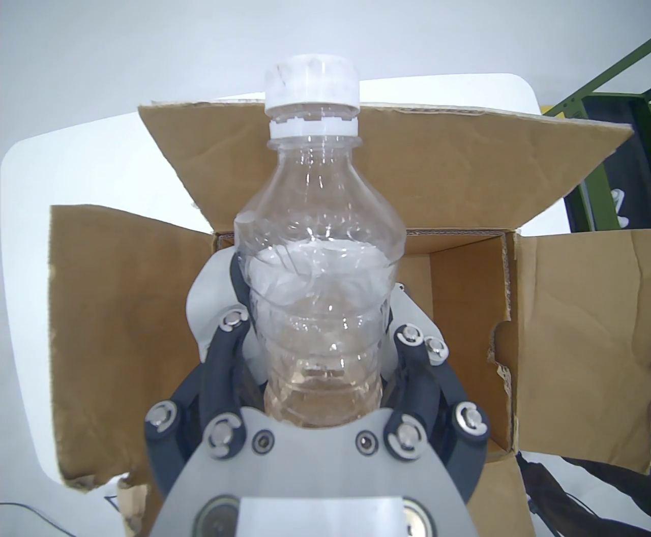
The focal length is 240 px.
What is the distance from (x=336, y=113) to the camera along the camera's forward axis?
8.7cm

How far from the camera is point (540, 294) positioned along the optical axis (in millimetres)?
244

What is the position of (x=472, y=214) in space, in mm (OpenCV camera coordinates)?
(138, -50, 211)

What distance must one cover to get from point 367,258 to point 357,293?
0.046ft

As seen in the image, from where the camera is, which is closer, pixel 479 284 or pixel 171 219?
pixel 479 284

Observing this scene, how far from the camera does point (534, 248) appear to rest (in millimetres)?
244

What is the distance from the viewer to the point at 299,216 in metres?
0.093

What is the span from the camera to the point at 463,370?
325mm

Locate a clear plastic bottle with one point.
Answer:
(316, 286)

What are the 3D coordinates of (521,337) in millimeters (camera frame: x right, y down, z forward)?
(218, 71, 248)

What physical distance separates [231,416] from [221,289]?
0.059 meters

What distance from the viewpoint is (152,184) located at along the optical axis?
14.97 inches

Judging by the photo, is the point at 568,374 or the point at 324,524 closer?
the point at 324,524

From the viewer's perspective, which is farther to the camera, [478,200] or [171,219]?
[171,219]

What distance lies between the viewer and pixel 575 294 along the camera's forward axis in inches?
9.00

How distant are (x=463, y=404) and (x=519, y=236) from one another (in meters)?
0.248

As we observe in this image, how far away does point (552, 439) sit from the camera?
0.227 m
